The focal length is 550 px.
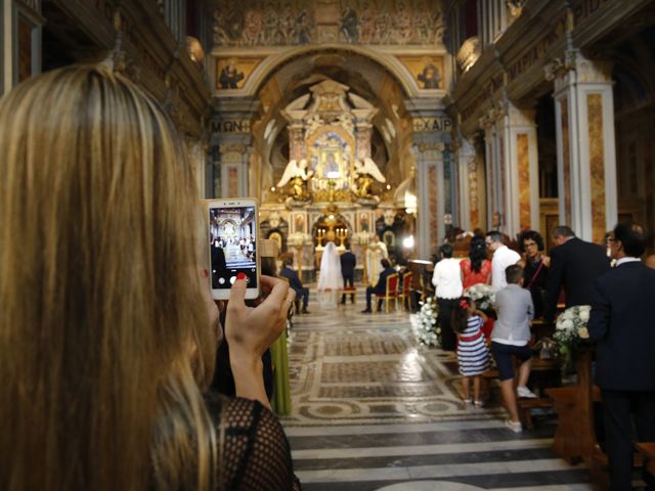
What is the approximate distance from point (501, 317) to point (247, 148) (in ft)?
49.9

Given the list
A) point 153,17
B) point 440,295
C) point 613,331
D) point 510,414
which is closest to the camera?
point 613,331

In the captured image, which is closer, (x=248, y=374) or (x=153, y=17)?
(x=248, y=374)

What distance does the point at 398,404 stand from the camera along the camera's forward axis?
593 centimetres

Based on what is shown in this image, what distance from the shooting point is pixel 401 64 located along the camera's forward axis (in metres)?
19.1

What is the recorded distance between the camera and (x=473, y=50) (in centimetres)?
1645

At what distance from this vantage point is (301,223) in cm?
2709

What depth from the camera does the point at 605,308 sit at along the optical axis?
129 inches

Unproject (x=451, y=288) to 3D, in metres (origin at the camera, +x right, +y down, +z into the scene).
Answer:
(1.73, 0.61, 7.63)

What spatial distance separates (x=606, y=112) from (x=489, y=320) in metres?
5.21

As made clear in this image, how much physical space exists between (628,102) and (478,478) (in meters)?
13.6

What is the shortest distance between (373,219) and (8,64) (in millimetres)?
22377

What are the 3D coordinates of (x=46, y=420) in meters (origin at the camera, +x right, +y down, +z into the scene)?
(-0.37, 0.23, 0.72)

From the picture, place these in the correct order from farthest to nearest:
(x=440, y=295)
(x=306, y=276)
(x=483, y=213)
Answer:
(x=306, y=276) → (x=483, y=213) → (x=440, y=295)

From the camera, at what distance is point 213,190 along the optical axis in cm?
1872

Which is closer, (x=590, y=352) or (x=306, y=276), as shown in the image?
(x=590, y=352)

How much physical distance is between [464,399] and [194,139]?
13.5 meters

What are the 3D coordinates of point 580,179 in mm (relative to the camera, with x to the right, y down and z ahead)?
(4443, -1158, 9602)

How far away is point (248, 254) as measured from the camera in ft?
5.62

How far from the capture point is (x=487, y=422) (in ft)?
17.2

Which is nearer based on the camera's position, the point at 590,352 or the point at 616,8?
the point at 590,352

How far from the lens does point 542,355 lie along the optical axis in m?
5.60

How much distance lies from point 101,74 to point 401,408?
17.9 ft
